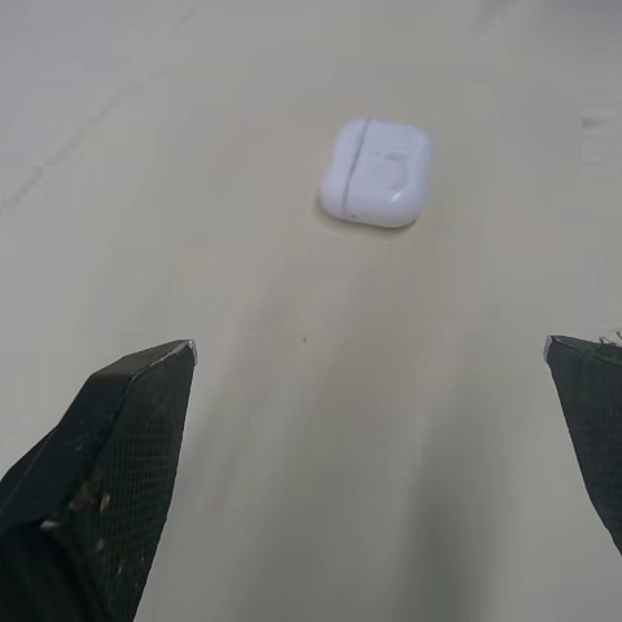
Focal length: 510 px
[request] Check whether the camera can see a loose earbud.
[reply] No
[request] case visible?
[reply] Yes
